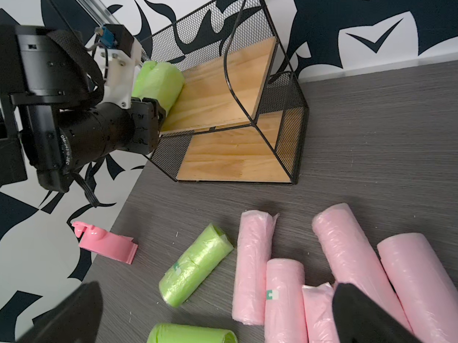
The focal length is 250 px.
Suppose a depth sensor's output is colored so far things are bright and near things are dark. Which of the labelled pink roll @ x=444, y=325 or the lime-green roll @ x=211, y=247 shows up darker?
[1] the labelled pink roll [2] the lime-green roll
[1]
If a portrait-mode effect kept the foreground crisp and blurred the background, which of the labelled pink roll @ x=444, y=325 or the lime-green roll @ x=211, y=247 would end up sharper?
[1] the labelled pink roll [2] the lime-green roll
[1]
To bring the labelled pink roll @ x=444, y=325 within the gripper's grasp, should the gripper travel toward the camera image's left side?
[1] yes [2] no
[2]
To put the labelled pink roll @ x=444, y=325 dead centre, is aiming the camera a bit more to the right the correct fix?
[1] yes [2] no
[1]
